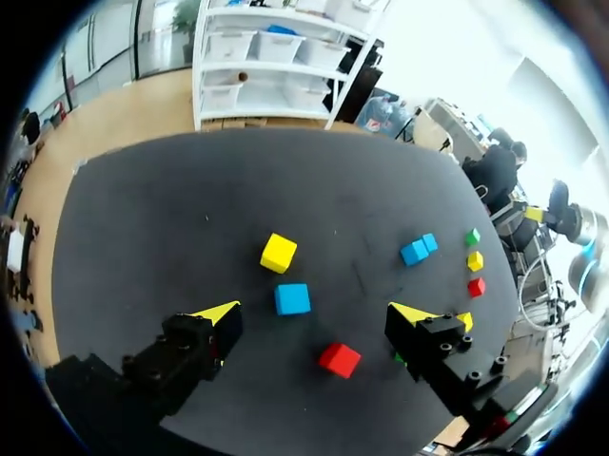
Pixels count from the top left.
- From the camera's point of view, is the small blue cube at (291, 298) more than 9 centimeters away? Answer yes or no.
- Yes
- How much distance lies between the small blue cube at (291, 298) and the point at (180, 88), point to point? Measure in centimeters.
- Approximately 246.4 centimeters
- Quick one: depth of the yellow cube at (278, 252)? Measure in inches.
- Approximately 8.2 inches
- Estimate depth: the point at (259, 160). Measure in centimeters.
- Approximately 29.6 centimeters
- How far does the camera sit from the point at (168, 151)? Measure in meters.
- Approximately 0.250 meters
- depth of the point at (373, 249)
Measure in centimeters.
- Approximately 28.9 centimeters
